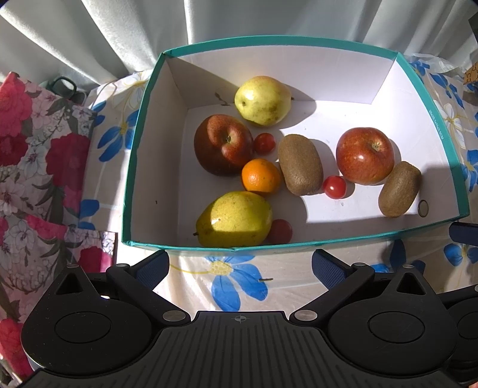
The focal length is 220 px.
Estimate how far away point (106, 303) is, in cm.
5.9
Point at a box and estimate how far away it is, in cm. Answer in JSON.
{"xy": [344, 85], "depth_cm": 24.8}
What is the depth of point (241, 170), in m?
0.24
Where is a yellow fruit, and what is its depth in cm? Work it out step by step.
Pixel: (238, 218)
Edge pixels: (196, 222), (272, 216)
Size in the image = √((272 − 196)² + (222 − 216)²) = 76 px
Actual size ≈ 6.9 cm
Distance = focal length × actual size / size in the image = 220 × 6.9 / 76 = 20.0 cm
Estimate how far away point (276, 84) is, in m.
0.23
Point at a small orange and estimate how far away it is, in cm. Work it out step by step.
Pixel: (261, 177)
Edge pixels: (241, 170), (280, 182)
Size in the image = √((280 − 241)² + (182 − 170)²) = 41 px
Actual size ≈ 4.1 cm
Distance = focal length × actual size / size in the image = 220 × 4.1 / 41 = 22.0 cm
